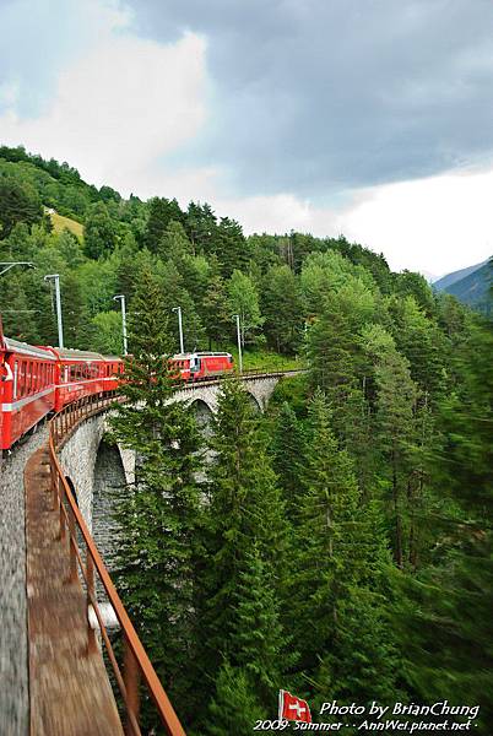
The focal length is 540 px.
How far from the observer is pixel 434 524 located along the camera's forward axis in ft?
26.6

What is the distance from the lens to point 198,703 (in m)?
15.7

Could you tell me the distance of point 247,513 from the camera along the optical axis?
62.1ft

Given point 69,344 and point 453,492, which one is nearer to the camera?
point 453,492

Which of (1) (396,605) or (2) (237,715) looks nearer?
(1) (396,605)

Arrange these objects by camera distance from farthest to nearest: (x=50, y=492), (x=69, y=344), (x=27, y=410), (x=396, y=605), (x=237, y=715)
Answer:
(x=69, y=344)
(x=27, y=410)
(x=237, y=715)
(x=50, y=492)
(x=396, y=605)

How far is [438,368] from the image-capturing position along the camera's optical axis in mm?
51531

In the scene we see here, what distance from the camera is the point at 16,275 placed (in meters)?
71.2

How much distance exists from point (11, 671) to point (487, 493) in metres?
6.23

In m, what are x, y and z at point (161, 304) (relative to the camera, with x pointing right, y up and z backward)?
(-3.26, 2.42, -20.78)

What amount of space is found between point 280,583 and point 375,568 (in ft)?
17.6

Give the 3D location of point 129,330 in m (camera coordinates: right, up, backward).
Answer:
(-4.45, 1.42, -20.61)

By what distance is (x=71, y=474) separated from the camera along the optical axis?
15695mm

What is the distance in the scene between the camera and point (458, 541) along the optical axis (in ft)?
27.3

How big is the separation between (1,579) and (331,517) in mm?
15887

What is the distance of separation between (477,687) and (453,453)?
10.3 feet

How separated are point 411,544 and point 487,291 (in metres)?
27.1

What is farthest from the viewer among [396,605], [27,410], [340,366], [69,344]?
[69,344]

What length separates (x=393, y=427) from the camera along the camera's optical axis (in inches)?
1467

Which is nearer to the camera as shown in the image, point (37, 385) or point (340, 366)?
point (37, 385)

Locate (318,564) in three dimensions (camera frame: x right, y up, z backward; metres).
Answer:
(2.58, -7.08, -19.52)

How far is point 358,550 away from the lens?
19.9 metres

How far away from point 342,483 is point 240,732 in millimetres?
10042
